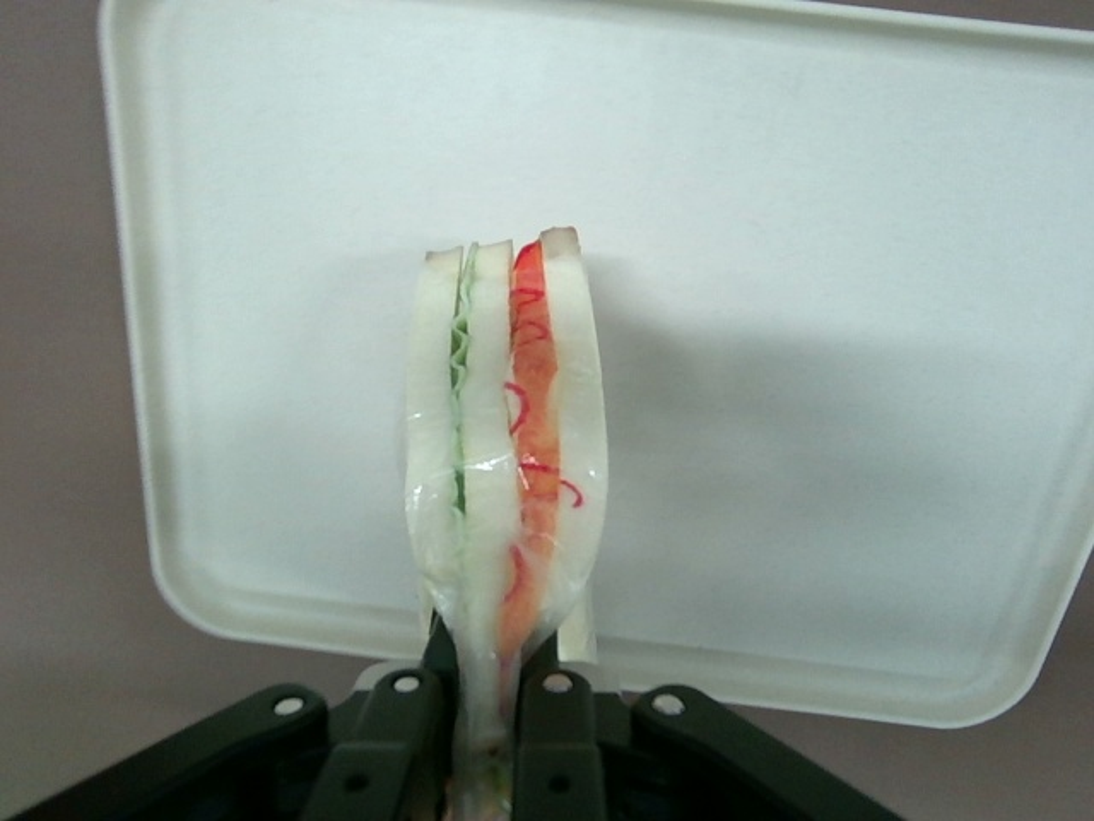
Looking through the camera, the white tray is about 24 centimetres away.
